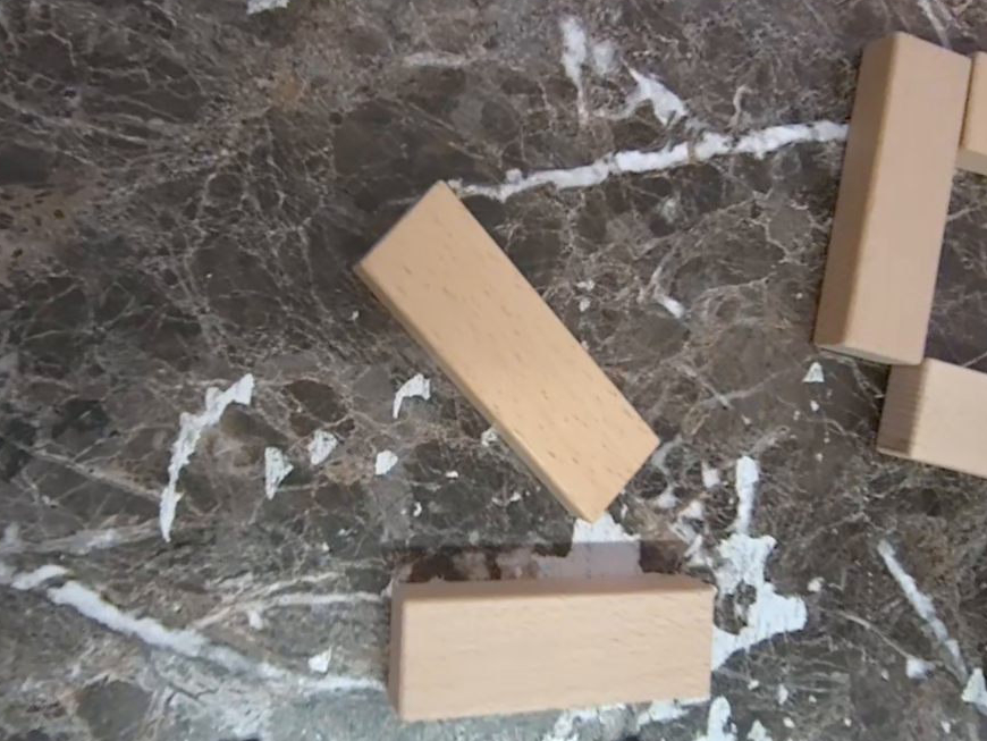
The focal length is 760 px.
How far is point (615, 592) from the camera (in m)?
0.206
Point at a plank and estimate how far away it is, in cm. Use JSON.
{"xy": [445, 278], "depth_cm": 19.3}
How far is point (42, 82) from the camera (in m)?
0.180
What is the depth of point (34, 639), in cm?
18.2
